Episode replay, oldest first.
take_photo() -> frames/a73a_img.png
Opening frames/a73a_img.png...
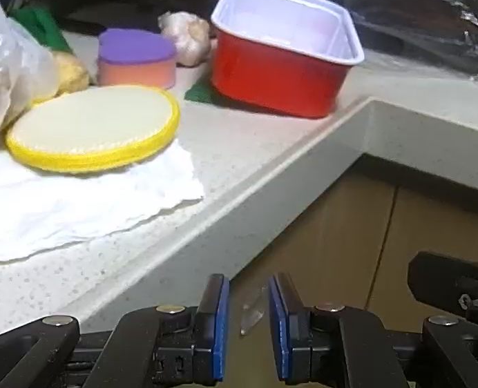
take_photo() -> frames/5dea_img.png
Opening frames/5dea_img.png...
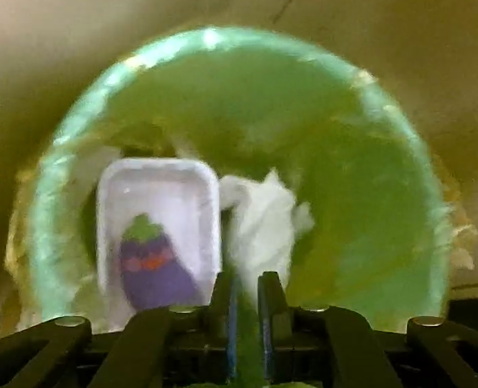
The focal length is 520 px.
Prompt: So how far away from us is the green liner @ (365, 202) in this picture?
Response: 45.3 centimeters.

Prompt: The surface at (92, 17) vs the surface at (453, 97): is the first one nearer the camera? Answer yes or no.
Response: Yes.

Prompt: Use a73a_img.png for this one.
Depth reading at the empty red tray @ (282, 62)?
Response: 37.0 centimeters.

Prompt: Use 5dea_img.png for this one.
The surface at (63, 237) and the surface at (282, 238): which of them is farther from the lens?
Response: The surface at (282, 238).

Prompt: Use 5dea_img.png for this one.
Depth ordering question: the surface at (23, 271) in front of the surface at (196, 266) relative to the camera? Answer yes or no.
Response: Yes.

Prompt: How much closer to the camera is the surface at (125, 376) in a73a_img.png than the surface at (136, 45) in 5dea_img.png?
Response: 29.8 centimeters.

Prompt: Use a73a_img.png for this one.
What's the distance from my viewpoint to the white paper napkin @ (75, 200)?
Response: 27.2 centimeters.

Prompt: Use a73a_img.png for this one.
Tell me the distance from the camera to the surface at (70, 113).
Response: 33.1 centimeters.

